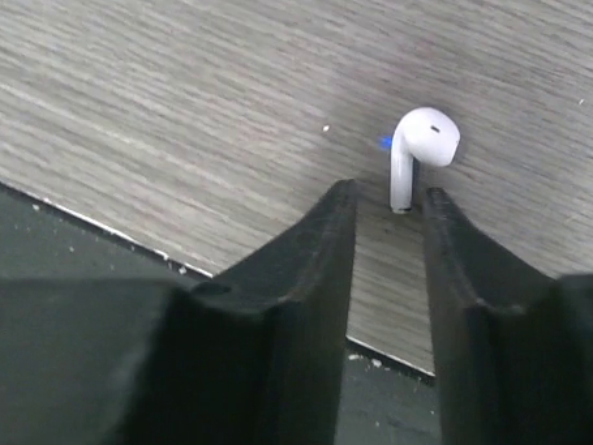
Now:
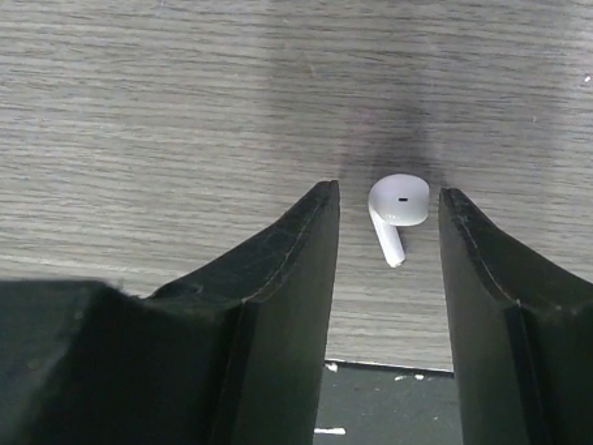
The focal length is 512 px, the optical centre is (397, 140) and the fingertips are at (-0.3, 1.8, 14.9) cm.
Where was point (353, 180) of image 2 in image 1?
[386, 112]
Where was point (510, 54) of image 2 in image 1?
[575, 30]
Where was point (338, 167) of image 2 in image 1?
[375, 92]
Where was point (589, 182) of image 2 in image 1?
out of view
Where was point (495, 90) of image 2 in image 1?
[552, 61]
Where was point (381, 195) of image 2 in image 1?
[411, 123]
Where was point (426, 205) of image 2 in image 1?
[454, 152]
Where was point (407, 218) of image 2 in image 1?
[432, 151]
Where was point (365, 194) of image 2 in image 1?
[393, 127]
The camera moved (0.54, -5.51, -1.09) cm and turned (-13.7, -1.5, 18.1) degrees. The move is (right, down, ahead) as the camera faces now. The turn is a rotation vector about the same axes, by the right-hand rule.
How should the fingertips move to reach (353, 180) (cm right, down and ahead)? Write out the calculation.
Same point in image 1: (386, 112)
Lens distortion: small
Without the rotation = (386, 112) rotated by (13.7, 1.5, -18.1) degrees = (371, -10)
Parallax in y = -10 - 180 = -190 px
Pixels from centre = -10 - 140 = -150 px
Depth = (focal length · move down - pixels from centre · move ahead) / parallax = (512 · (-5.51) - (-150) · (-1.09)) / (-190) = (-2821.12 - 163.5) / (-190) = -2984.62 / (-190) = 15.7 cm
Right of the camera = (x - centre x) · depth / focal length = (353 - 397) · 15.7 / 512 = -1.3 cm
Down from the camera = (y - centre y) · depth / focal length = (180 - 140) · 15.7 / 512 = 1.2 cm
From the fingertips = (right, down, depth) - fingertips = (-1.3, 1.2, 15.7) - (-0.3, 1.8, 14.9) = (-1.0, -0.6, 0.8) cm
Between the fingers? maybe
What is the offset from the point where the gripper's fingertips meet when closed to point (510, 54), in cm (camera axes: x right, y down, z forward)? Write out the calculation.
Same point in image 1: (575, 30)
Lens distortion: small
Without the rotation = (575, 30) rotated by (13.7, 1.5, -18.1) degrees = (540, -168)
Parallax in y = -168 - 54 = -222 px
Pixels from centre = -168 - 140 = -308 px
Depth = (focal length · move down - pixels from centre · move ahead) / parallax = (512 · (-5.51) - (-308) · (-1.09)) / (-222) = (-2821.12 - 335.72) / (-222) = -3156.84 / (-222) = 14.2 cm
Right of the camera = (x - centre x) · depth / focal length = (510 - 397) · 14.2 / 512 = 3.1 cm
Down from the camera = (y - centre y) · depth / focal length = (54 - 140) · 14.2 / 512 = -2.4 cm
From the fingertips = (right, down, depth) - fingertips = (3.1, -2.4, 14.2) - (-0.3, 1.8, 14.9) = (3.4, -4.2, -0.7) cm
Between the fingers? no
